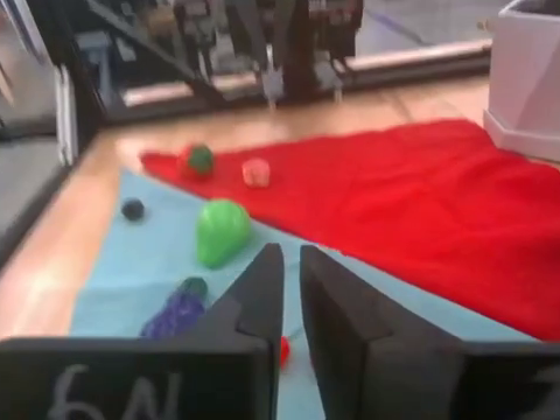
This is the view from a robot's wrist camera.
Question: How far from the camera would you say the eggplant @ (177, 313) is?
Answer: 25.9 centimetres

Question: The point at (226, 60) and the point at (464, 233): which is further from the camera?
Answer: The point at (226, 60)

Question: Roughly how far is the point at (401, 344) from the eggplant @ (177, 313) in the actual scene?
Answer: 22.4 centimetres

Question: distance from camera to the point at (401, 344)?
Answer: 6.0 centimetres

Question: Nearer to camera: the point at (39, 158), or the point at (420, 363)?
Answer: The point at (420, 363)

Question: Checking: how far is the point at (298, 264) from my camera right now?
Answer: 32.6 centimetres

